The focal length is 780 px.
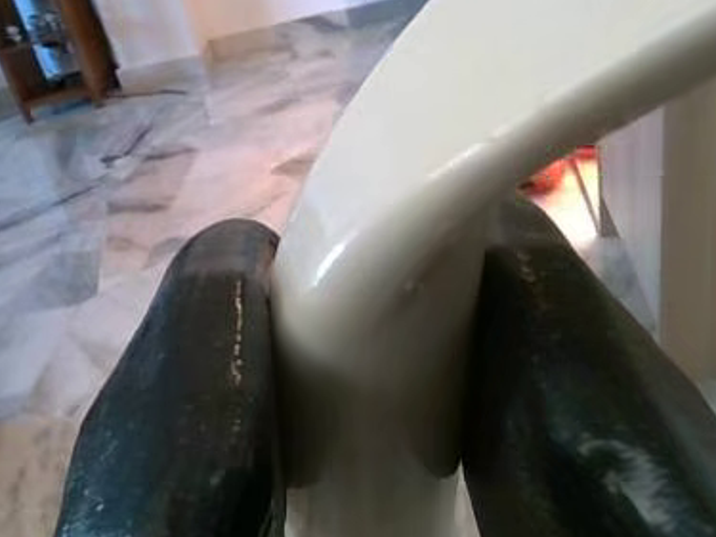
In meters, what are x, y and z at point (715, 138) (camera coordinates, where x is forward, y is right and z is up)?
(0.907, 0.394, 0.145)

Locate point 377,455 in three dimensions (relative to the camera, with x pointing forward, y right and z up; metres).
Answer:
(0.077, 0.002, -0.018)

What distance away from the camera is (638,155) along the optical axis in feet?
3.51

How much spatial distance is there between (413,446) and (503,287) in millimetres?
19

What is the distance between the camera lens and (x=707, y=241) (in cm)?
98.3

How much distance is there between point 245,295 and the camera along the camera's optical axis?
7.3cm

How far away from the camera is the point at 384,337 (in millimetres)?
67

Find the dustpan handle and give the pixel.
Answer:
(501, 75)

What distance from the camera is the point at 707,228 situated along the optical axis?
38.27 inches

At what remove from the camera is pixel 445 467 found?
0.09 m

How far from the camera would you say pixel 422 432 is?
0.251ft

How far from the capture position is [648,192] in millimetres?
1025
